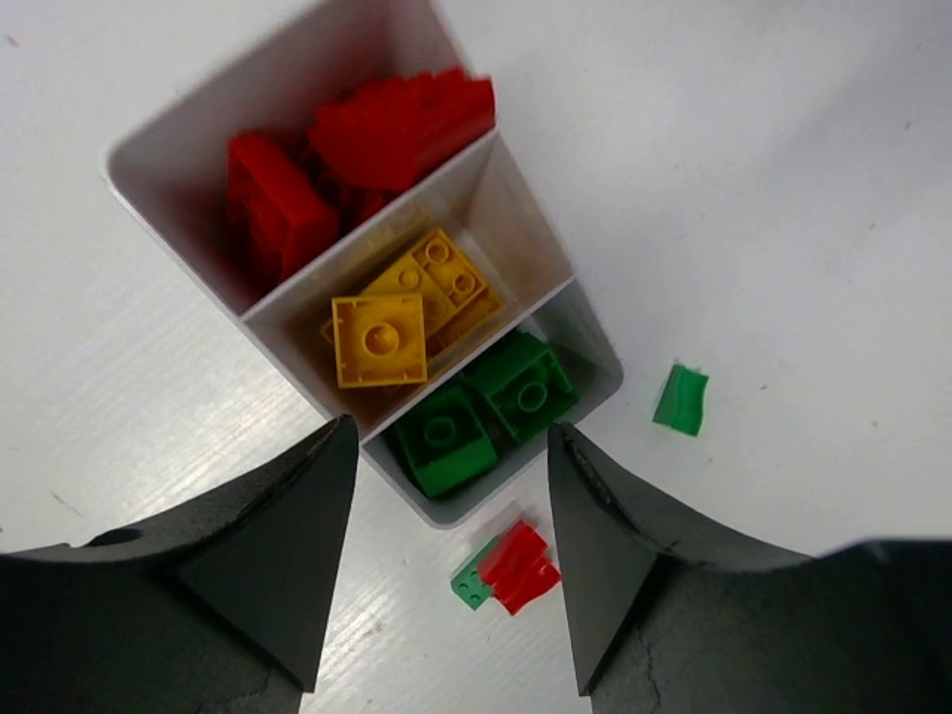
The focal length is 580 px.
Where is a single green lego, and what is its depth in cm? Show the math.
Pixel: (682, 400)
Endpoints: (674, 428), (695, 371)
Apparent size = sqrt((695 - 674)**2 + (428 - 371)**2) = 61 px
True size ~ 3.1 cm
Depth = focal length * true size / apparent size = 580 * 3.1 / 61 = 29.5 cm
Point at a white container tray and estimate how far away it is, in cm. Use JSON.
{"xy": [223, 88], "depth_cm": 14.7}
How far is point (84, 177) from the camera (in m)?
0.261
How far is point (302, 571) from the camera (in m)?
0.105
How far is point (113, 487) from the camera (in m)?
0.266
